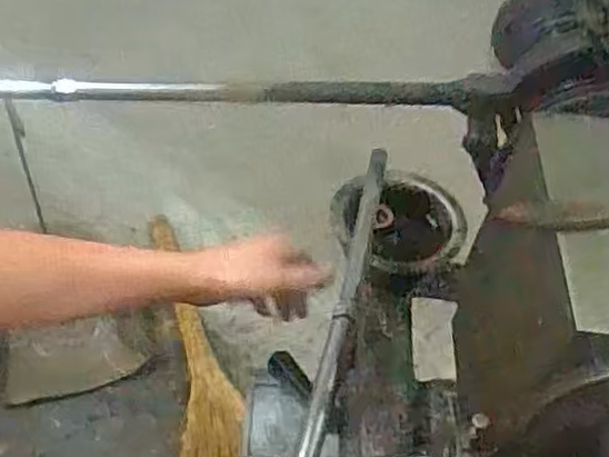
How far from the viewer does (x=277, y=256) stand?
1.982 ft

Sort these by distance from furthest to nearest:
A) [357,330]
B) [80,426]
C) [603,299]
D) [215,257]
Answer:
[80,426] > [357,330] > [215,257] > [603,299]

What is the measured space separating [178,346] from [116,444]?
0.775 feet

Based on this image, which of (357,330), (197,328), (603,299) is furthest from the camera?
(197,328)

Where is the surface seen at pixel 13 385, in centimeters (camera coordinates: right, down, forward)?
(-58.7, 31.6, 142.3)

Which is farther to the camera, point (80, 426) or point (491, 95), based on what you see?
point (80, 426)

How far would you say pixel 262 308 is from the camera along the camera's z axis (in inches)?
26.41

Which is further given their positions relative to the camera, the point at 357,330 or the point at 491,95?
the point at 357,330

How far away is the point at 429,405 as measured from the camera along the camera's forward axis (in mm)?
688

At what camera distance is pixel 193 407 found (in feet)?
4.651

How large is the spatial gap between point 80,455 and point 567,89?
1119 millimetres

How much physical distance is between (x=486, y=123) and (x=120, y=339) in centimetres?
106.6

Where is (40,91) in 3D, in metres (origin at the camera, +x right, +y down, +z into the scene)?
(-0.236, -0.122, 0.644)

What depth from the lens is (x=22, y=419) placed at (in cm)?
138.3

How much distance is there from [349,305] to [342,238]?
0.183 meters

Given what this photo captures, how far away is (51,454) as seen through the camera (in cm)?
134.4

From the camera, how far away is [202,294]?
1.889 ft

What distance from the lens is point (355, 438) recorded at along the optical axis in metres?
0.689

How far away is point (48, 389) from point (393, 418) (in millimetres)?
961

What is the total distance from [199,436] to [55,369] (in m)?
0.337

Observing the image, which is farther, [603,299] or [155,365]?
[155,365]

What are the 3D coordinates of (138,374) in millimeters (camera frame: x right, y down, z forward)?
(-338, 296, 1456)

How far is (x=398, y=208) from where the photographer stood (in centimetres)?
79.9
